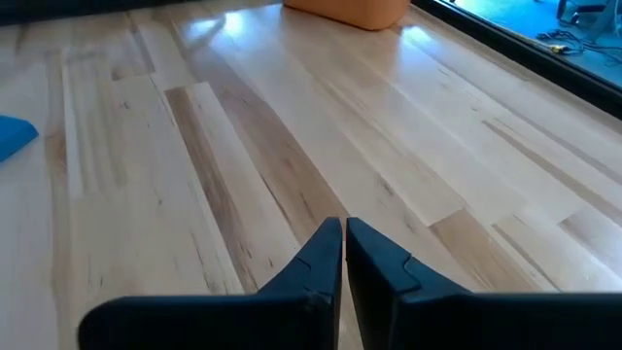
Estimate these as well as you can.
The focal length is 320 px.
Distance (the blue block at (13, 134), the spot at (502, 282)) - 0.38 m
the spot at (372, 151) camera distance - 0.28 m
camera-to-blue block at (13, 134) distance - 0.25 m
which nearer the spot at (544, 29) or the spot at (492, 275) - the spot at (492, 275)
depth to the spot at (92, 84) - 0.32 m
